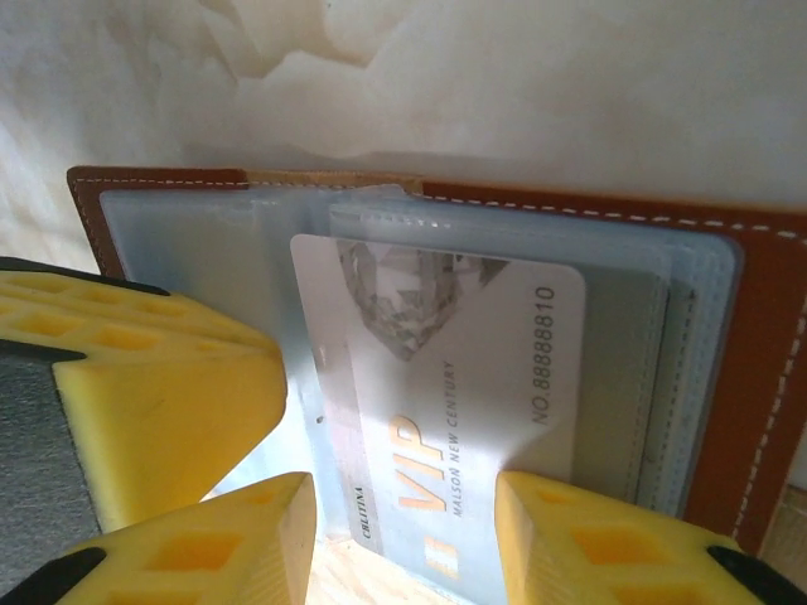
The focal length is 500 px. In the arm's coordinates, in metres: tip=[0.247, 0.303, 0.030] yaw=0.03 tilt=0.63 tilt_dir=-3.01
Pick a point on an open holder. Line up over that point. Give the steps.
Open holder: at (769, 328)
Going straight down, the gripper lands at: (432, 466)
Error right in the picture ≈ 0.043 m
Error up in the picture ≈ 0.044 m
Picture right, in the arm's axes = (cos(yaw), sin(yaw)) = (cos(0.03), sin(0.03)) = (1.000, 0.030)
Picture up, in the arm's axes = (-sin(yaw), cos(yaw)) = (-0.030, 1.000)
Move = error right × picture right + error up × picture up = 0.043 × (1.000, 0.030) + 0.044 × (-0.030, 1.000) = (0.042, 0.045) m
Goal = tip + move = (0.247, 0.303) + (0.042, 0.045) = (0.289, 0.348) m
Length of the move = √(0.042² + 0.045²) = 0.062 m
Lined up before moving (within 0.02 m)? 0.062 ≥ 0.02, so no
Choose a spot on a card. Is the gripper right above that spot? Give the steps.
Card: at (441, 366)
Going straight down, the gripper lands at: (432, 466)
Error right in the picture ≈ 0.001 m
Error up in the picture ≈ 0.025 m
Picture right, in the arm's axes = (cos(yaw), sin(yaw)) = (cos(0.03), sin(0.03)) = (1.000, 0.030)
Picture up, in the arm's axes = (-sin(yaw), cos(yaw)) = (-0.030, 1.000)
Move = error right × picture right + error up × picture up = 0.001 × (1.000, 0.030) + 0.025 × (-0.030, 1.000) = (0.000, 0.025) m
Goal = tip + move = (0.247, 0.303) + (0.000, 0.025) = (0.247, 0.328) m
Length of the move = √(0.000² + 0.025²) = 0.025 m
Lined up (within 0.02 m)? 0.025 ≥ 0.02, so no
